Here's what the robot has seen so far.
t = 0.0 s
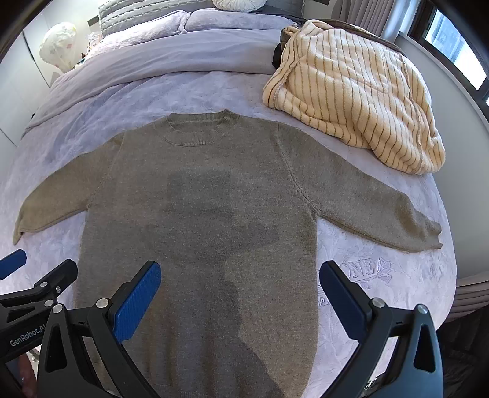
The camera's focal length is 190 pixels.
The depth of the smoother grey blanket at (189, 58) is 42 centimetres.
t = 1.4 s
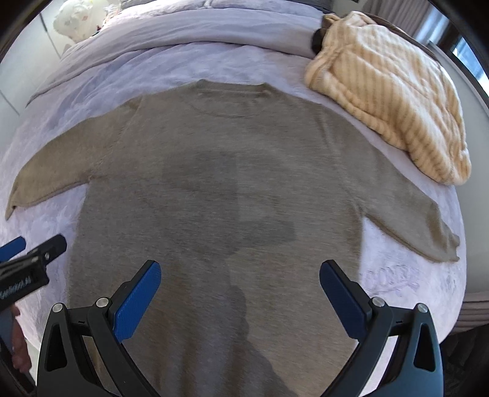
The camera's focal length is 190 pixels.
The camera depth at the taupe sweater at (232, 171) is 24 centimetres.
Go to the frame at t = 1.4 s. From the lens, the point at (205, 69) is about 31 centimetres away.
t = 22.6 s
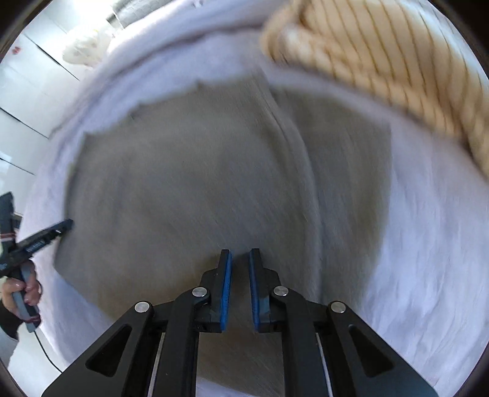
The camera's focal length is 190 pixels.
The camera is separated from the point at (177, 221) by 13 centimetres.
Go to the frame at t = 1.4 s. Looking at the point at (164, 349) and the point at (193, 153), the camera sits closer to the point at (164, 349).
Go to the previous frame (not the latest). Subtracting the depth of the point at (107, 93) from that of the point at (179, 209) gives -7 centimetres.
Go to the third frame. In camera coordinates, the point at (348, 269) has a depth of 9 centimetres.
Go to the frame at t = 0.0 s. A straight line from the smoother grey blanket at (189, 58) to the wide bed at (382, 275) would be 72 centimetres long.
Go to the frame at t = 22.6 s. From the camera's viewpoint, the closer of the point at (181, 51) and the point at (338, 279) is the point at (338, 279).
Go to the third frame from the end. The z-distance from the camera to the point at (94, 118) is 37 centimetres.
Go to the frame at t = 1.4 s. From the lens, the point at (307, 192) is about 23 centimetres away.
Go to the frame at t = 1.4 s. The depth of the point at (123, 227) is 21 centimetres.
